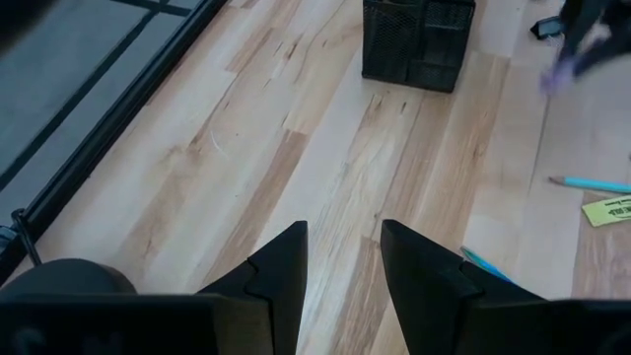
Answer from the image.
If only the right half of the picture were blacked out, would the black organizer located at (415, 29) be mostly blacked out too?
yes
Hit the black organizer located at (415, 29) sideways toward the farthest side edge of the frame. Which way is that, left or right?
left
